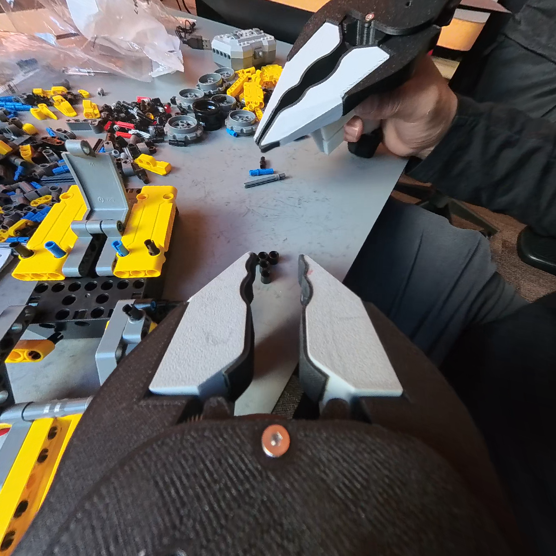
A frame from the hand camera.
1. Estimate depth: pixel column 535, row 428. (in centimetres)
13.6 cm
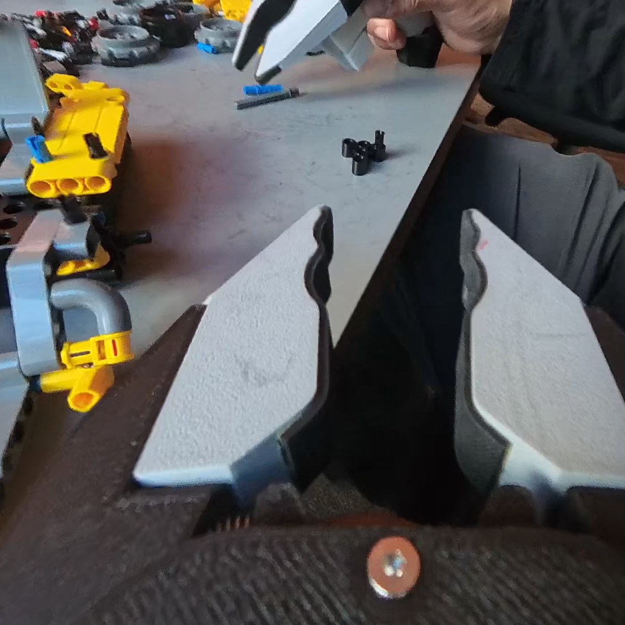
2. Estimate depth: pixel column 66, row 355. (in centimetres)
13.4 cm
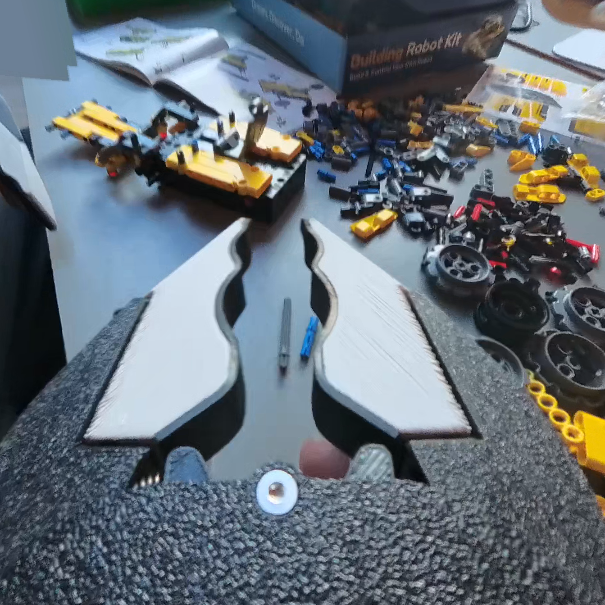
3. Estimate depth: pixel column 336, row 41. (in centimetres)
32.6 cm
